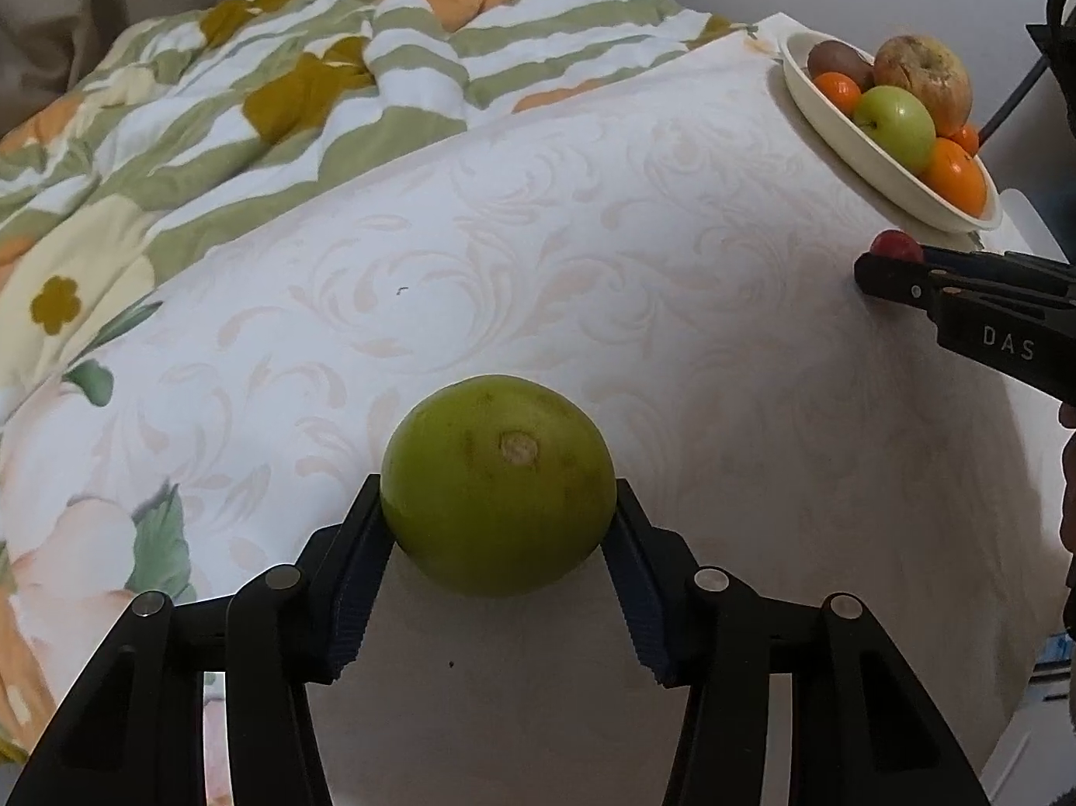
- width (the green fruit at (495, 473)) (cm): 4.6
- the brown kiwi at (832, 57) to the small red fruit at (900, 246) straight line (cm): 17.4
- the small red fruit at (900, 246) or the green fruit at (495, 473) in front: green fruit
